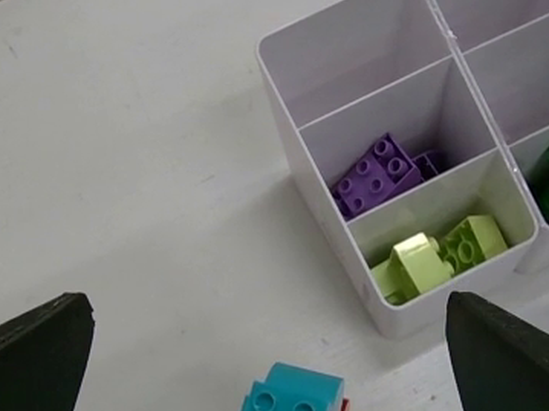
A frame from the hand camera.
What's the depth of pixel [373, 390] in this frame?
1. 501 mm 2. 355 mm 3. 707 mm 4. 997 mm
2.
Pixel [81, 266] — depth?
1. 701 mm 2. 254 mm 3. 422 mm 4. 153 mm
3.
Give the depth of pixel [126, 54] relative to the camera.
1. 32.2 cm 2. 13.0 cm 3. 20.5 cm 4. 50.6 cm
4.
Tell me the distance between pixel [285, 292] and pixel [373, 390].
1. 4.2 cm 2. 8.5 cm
2.
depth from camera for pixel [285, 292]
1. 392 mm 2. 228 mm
1.
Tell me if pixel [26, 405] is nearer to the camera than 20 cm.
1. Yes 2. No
1.
